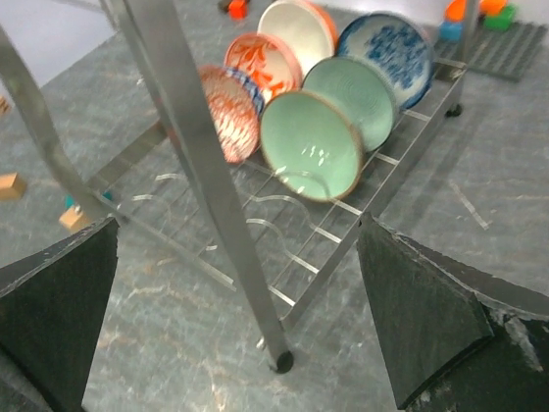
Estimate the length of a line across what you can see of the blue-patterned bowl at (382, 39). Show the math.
Physical span ≈ 11.3 cm
Edge pixels: (354, 21), (430, 84)
Span in pixels = √((430 − 354)² + (84 − 21)²) = 99 px
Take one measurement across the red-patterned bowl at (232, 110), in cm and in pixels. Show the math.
Physical span ≈ 10.7 cm
Edge pixels: (220, 67), (247, 157)
Span in pixels = √((247 − 220)² + (157 − 67)²) = 94 px
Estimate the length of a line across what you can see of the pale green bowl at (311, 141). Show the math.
Physical span ≈ 11.8 cm
Edge pixels: (268, 103), (352, 187)
Span in pixels = √((352 − 268)² + (187 − 103)²) = 119 px
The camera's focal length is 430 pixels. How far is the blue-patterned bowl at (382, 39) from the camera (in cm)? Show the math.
Depth = focal length × physical span / span in pixels = 430 × 11.3 / 99 = 49.1 cm
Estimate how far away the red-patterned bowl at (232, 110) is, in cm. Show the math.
Depth = focal length × physical span / span in pixels = 430 × 10.7 / 94 = 48.9 cm
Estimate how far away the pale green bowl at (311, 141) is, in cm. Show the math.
Depth = focal length × physical span / span in pixels = 430 × 11.8 / 119 = 42.6 cm
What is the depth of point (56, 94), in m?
0.761
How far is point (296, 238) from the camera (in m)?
0.464
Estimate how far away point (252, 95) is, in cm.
45.1
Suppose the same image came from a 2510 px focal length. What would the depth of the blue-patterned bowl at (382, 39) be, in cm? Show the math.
Depth = focal length × physical span / span in pixels = 2510 × 11.3 / 99 = 286.5 cm
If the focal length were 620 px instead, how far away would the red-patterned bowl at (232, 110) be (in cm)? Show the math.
Depth = focal length × physical span / span in pixels = 620 × 10.7 / 94 = 70.6 cm
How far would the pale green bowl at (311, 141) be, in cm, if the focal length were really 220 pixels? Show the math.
Depth = focal length × physical span / span in pixels = 220 × 11.8 / 119 = 21.8 cm
